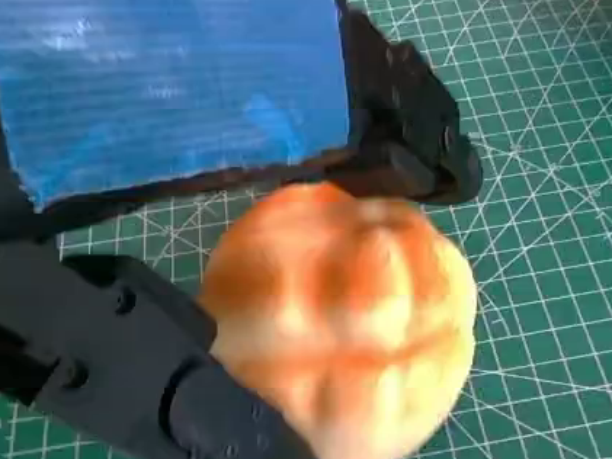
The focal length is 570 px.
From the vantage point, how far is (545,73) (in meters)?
0.22

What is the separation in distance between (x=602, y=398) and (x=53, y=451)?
0.16 meters

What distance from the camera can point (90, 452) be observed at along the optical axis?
0.16m

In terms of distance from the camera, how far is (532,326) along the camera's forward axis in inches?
6.56

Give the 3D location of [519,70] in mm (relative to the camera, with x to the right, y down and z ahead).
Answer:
(84, -63, 221)

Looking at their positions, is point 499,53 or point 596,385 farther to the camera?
point 499,53

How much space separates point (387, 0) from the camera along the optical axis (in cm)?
25.1

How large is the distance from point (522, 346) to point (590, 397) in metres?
0.02

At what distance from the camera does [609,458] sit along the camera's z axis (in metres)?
0.14

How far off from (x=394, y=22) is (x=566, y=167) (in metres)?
0.10

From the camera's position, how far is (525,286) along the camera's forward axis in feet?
0.57

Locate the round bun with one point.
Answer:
[342,324]

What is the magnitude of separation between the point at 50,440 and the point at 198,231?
0.08 m

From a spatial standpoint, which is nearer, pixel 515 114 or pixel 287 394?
pixel 287 394

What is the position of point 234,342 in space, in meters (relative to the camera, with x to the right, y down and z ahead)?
(-0.016, 0.025, 0.127)

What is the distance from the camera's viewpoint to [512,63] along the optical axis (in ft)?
0.73

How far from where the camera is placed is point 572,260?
176 mm
